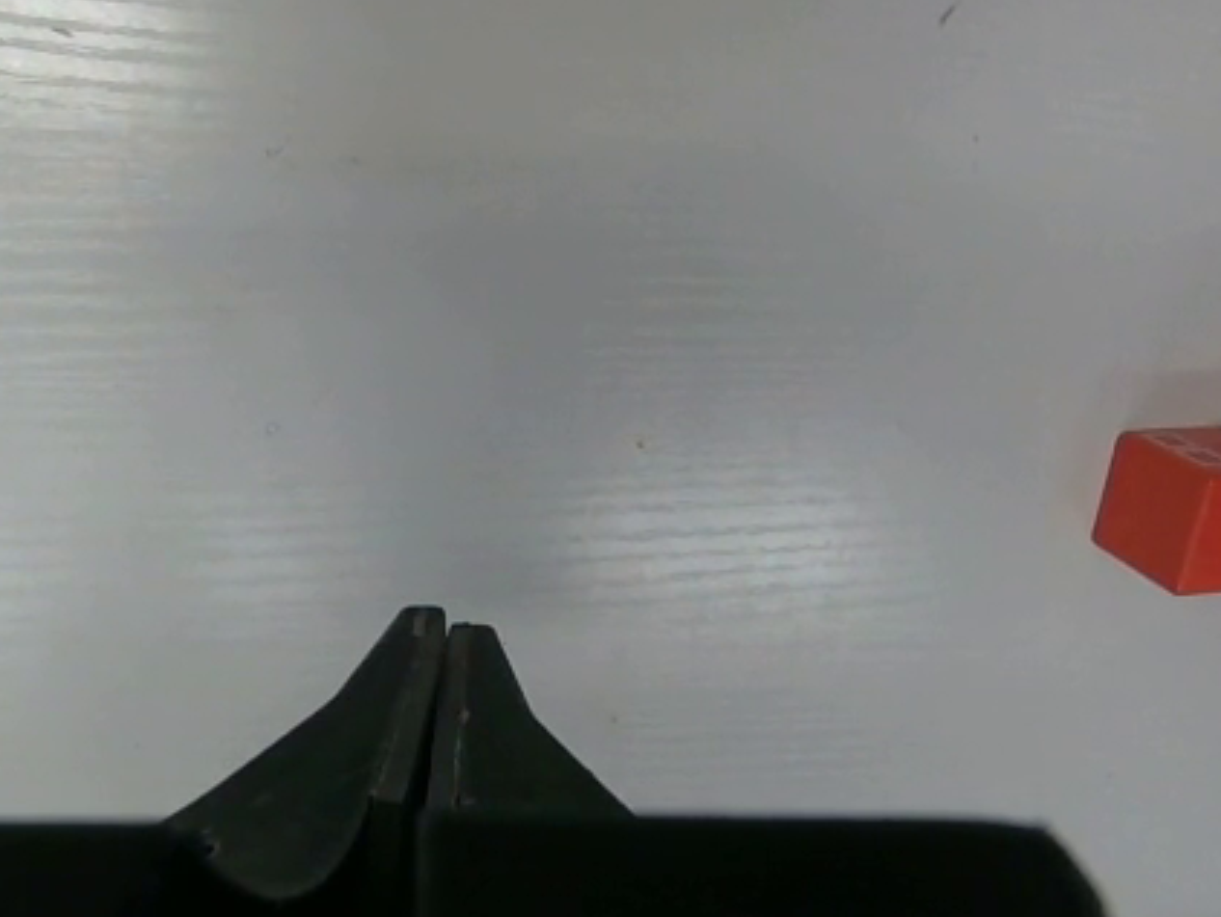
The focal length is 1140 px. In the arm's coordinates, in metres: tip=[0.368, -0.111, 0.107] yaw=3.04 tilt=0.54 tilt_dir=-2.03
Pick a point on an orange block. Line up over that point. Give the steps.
Orange block: pixel (1193, 490)
Where the gripper would land: (369, 430)
Gap right in the picture ≈ 0.180 m
Gap up in the picture ≈ -0.016 m
Picture right, in the arm's axes = (cos(yaw), sin(yaw)) = (cos(3.04), sin(3.04)) = (-0.995, 0.101)
Picture up, in the arm's axes = (-sin(yaw), cos(yaw)) = (-0.101, -0.995)
Move = gap right * picture right + gap up * picture up = 0.180 * (-0.995, 0.101) + (-0.016) * (-0.101, -0.995) = (-0.177, 0.034) m
Goal = tip + move = (0.368, -0.111) + (-0.177, 0.034) = (0.191, -0.077) m
Length of the move = sqrt((-0.177)^2 + 0.034^2) = 0.180 m
Lined up to begin with (within 0.02 m)? 0.180 >= 0.02, so no
